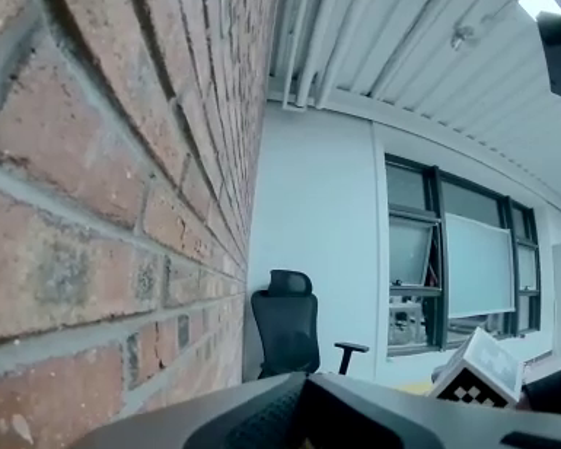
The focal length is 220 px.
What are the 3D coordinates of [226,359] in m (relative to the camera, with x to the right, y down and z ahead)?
(-0.164, 0.379, 0.548)

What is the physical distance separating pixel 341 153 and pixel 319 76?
670 millimetres

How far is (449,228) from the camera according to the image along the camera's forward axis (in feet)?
7.285

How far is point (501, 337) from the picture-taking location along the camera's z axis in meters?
1.907

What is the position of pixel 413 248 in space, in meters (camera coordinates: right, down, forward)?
(1.478, 0.224, 2.192)

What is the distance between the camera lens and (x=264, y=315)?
1227mm

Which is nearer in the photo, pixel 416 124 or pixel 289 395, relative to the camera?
pixel 289 395

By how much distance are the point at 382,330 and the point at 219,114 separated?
1.792 metres

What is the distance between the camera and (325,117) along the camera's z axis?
2007 millimetres

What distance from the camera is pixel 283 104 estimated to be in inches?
69.64

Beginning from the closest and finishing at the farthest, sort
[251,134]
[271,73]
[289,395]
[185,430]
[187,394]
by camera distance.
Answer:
[185,430], [289,395], [187,394], [251,134], [271,73]

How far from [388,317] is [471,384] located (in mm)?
1715

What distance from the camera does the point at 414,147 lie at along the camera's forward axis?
7.292ft

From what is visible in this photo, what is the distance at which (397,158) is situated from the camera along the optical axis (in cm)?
240.3

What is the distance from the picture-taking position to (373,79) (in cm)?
182.3

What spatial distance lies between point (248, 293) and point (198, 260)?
4.115 feet

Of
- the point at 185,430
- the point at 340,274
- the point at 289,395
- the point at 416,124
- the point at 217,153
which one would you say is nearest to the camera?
the point at 185,430

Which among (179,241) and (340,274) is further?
(340,274)

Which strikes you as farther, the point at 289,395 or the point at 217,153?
the point at 217,153

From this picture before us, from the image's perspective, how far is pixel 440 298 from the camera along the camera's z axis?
1.924 metres

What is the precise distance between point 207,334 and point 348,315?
4.677ft

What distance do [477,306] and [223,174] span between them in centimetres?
318.4

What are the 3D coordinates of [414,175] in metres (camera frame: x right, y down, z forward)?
(1.627, -0.663, 2.459)
